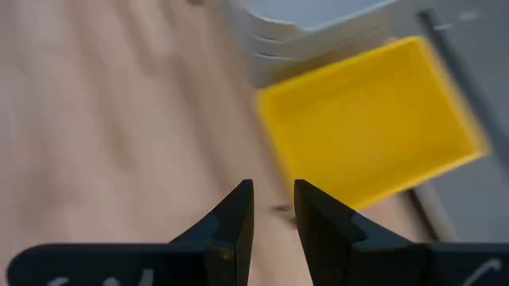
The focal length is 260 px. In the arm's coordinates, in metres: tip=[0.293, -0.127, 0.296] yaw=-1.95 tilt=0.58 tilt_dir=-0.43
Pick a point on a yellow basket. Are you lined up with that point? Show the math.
Yellow basket: pixel (370, 124)
Spot straight below the gripper: (252, 200)
Error right in the image ≈ 0.123 m
Error up in the image ≈ 0.079 m
Image right, in the arm's axes = (cos(yaw), sin(yaw)) = (cos(-1.95), sin(-1.95)) = (-0.370, -0.929)
Image up, in the arm's axes = (-sin(yaw), cos(yaw)) = (0.929, -0.370)
Move = error right * image right + error up * image up = 0.123 * (-0.370, -0.929) + 0.079 * (0.929, -0.370) = (0.028, -0.143) m
Goal = tip + move = (0.293, -0.127) + (0.028, -0.143) = (0.321, -0.270) m
Length of the move = sqrt(0.028^2 + (-0.143)^2) = 0.146 m
Lined up (within 0.02 m)? 0.146 >= 0.02, so no
